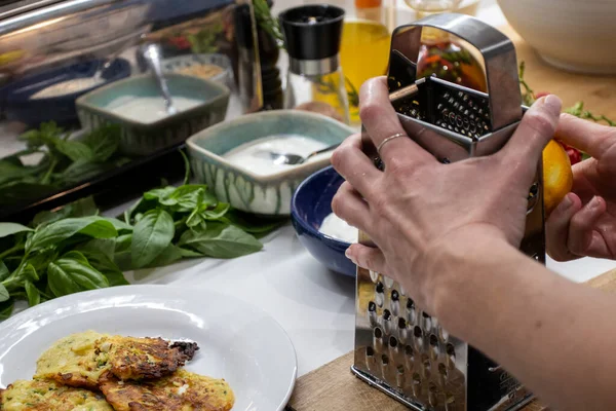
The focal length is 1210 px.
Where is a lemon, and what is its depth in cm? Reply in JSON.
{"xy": [555, 176], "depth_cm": 78.8}
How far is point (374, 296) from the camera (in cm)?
81.1
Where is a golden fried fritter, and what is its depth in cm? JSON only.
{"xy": [111, 358], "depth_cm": 80.6}
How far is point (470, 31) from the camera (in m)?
0.700
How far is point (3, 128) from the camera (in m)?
0.957
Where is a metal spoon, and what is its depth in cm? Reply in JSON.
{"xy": [297, 157], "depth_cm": 104.8}
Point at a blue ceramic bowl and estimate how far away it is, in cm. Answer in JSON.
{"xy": [313, 218], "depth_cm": 97.3}
